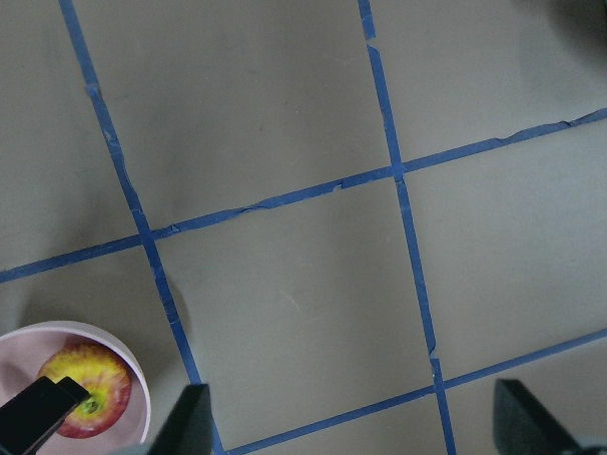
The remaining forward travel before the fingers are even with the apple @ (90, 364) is 8.5 in.
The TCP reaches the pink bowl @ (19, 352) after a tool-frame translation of 10.9 in left, 3.1 in down and 9.7 in forward.
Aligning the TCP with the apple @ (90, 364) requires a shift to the left.
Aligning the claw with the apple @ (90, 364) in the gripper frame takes 7.8 in left and 3.0 in down.
